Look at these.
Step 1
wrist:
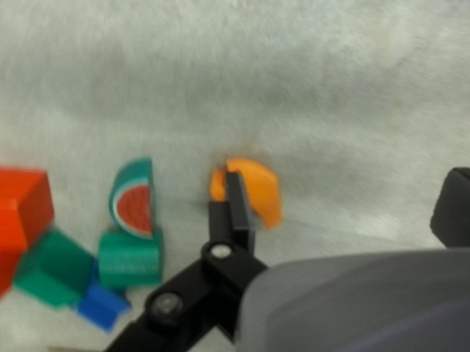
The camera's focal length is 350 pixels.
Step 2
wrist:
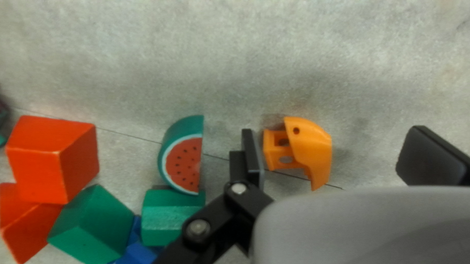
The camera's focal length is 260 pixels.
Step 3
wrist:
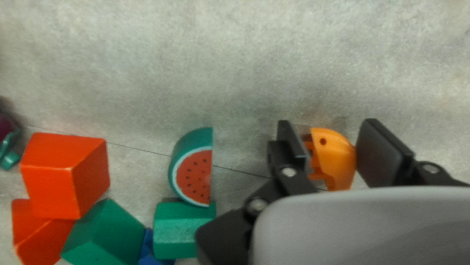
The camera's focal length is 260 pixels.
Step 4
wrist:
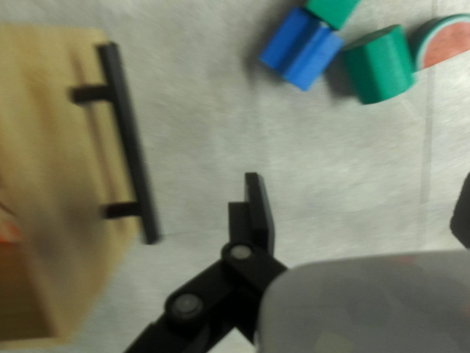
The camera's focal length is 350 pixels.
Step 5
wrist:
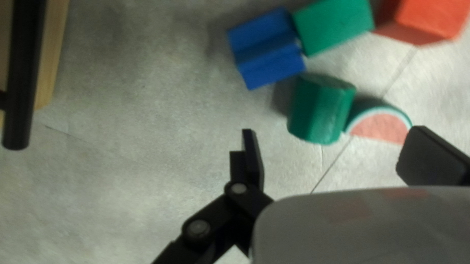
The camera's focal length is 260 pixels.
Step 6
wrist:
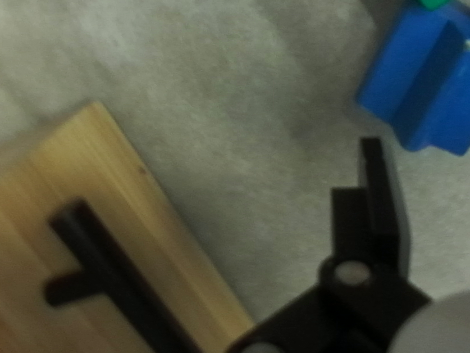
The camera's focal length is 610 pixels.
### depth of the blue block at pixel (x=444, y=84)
Approximately 170 millimetres.

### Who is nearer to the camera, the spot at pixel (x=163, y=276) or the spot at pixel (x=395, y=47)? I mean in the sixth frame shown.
Closer: the spot at pixel (x=395, y=47)

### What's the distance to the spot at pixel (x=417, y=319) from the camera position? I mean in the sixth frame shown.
79 millimetres or so.

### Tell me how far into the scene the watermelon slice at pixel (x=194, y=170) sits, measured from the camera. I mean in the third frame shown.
It's about 156 millimetres away.

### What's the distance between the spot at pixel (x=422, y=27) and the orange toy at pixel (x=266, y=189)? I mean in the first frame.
The distance is about 118 millimetres.

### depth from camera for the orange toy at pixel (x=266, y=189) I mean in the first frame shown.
It's 215 millimetres away.

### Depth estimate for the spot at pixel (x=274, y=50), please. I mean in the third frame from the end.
Around 237 millimetres.

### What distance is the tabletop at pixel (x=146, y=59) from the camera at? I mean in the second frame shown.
Maybe 142 millimetres.

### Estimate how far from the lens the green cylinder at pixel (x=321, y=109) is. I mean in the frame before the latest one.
Around 174 millimetres.

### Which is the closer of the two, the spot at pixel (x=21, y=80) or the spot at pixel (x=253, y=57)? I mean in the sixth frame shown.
The spot at pixel (x=253, y=57), by the look of it.

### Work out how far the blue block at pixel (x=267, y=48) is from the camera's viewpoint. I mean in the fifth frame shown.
About 161 millimetres from the camera.

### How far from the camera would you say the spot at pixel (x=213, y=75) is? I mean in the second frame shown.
It's 150 millimetres away.

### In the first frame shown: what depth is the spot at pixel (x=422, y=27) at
186 millimetres or so.

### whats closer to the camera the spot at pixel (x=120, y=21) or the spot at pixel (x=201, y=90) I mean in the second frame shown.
The spot at pixel (x=120, y=21) is nearer.

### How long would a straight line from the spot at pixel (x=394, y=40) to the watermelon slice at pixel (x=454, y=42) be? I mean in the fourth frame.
Just about 47 millimetres.

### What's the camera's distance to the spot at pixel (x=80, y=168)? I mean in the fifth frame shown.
Around 253 millimetres.

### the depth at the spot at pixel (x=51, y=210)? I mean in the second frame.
About 182 millimetres from the camera.

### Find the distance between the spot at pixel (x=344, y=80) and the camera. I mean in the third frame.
Roughly 153 millimetres.

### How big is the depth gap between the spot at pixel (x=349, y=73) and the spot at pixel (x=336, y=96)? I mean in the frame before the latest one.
By about 30 millimetres.

